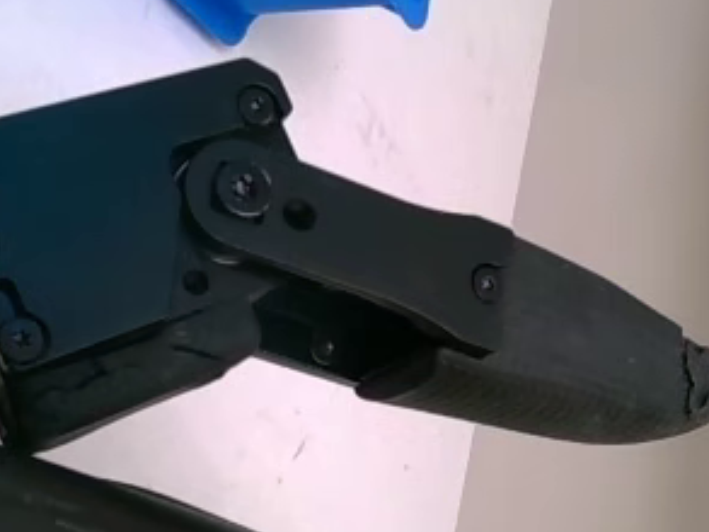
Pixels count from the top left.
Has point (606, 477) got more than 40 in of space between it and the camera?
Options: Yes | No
No
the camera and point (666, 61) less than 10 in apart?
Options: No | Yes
No
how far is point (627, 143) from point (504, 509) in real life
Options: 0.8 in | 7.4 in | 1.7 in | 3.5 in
7.4 in
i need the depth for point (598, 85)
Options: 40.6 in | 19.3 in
19.3 in
